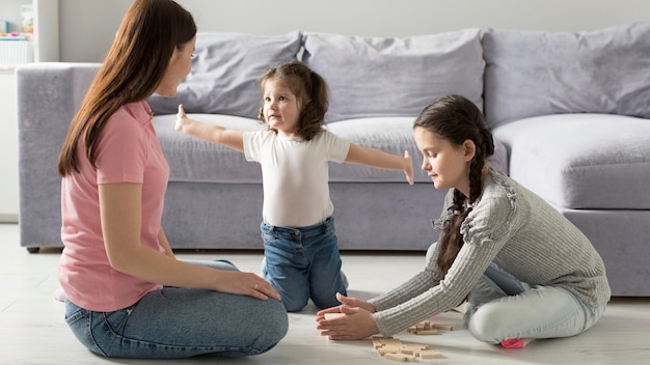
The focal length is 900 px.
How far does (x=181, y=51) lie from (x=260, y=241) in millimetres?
1386

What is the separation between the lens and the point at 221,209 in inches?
125

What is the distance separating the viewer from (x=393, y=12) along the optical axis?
13.8 feet

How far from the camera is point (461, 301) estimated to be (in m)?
2.12

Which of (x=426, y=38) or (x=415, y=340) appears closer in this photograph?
(x=415, y=340)

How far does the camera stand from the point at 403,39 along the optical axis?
3838mm

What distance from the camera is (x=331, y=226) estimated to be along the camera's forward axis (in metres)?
2.49

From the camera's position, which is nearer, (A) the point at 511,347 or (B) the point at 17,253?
(A) the point at 511,347

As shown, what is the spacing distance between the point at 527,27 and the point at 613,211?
183 cm

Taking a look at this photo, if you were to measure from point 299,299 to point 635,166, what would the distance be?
1.01 metres

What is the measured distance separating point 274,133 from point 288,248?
13.0 inches

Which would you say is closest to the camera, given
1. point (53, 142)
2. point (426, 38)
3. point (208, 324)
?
point (208, 324)

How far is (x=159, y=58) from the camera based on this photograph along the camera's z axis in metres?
1.86

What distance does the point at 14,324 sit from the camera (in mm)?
2318

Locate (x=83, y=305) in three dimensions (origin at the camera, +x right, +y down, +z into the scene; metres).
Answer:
(-0.52, 0.26, 1.93)

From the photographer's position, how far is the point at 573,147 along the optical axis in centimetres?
262

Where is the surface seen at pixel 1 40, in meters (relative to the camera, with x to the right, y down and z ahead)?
(-1.42, -0.62, 3.94)

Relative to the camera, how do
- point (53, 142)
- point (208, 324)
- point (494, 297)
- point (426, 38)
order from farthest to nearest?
1. point (426, 38)
2. point (53, 142)
3. point (494, 297)
4. point (208, 324)

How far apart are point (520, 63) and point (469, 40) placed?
23 centimetres

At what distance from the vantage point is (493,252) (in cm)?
208

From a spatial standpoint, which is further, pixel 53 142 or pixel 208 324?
pixel 53 142

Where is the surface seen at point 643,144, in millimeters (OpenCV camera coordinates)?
(914, -109, 2588)

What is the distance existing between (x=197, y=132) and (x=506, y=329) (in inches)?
42.2
